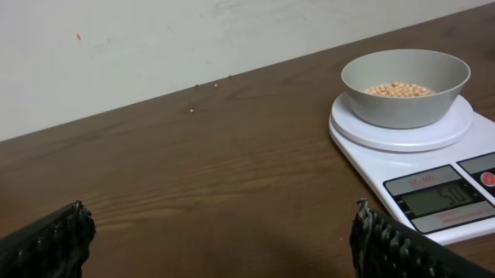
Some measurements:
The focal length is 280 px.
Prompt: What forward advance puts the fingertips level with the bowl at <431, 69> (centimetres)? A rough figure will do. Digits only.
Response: 25

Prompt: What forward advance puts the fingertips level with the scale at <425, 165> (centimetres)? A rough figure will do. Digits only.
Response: 15

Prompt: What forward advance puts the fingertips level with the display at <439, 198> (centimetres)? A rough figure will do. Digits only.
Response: 11

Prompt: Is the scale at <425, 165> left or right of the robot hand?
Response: right

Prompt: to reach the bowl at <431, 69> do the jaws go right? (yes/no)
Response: yes

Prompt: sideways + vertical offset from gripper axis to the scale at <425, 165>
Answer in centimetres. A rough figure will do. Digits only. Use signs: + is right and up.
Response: (19, -8)

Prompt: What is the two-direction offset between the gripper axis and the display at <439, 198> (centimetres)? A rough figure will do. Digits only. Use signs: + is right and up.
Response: (19, -9)

